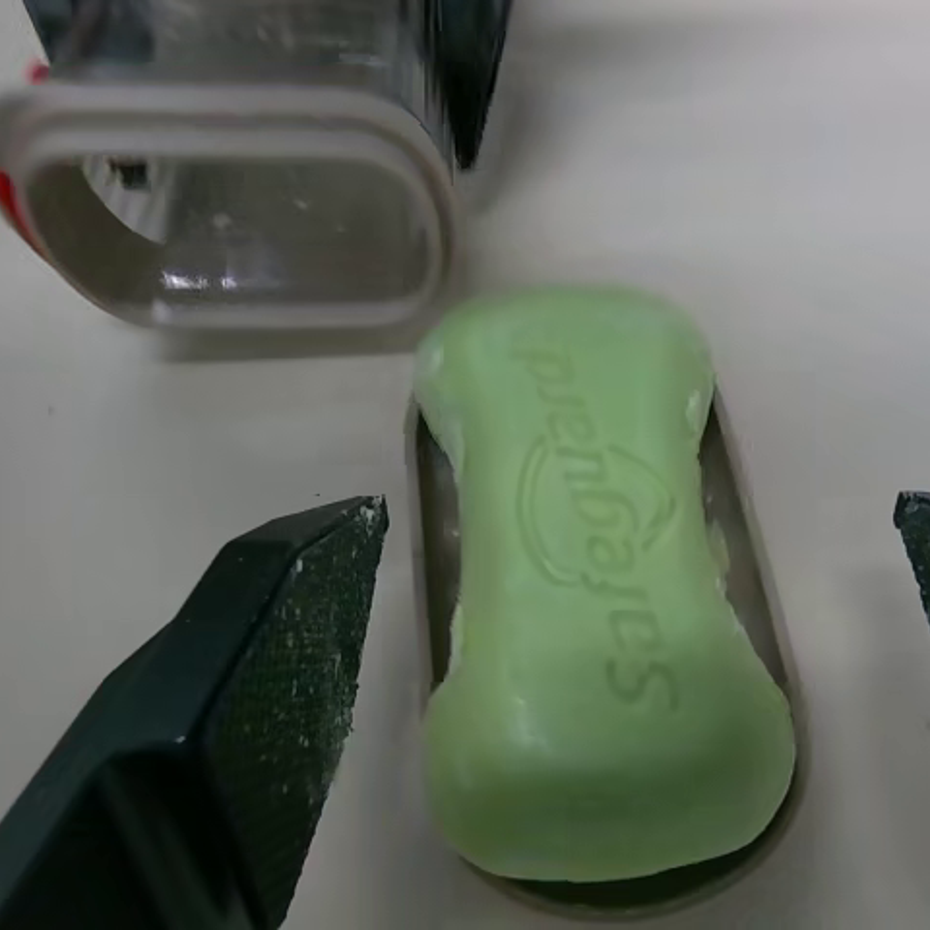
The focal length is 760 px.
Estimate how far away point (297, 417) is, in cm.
13.3
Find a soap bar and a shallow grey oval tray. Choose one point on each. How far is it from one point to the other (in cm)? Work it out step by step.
Soap bar: pixel (597, 661), depth ≈ 8.9 cm
Shallow grey oval tray: pixel (741, 510), depth ≈ 12.1 cm
Difference across the image ≈ 2.9 cm
Depth difference = 12.1 − 8.9 = 3.2 cm
Distance = √(difference across the image² + depth difference²) = √(2.9² + 3.2²) = 4.3 cm
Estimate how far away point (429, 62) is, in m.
0.126
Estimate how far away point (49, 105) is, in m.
0.105
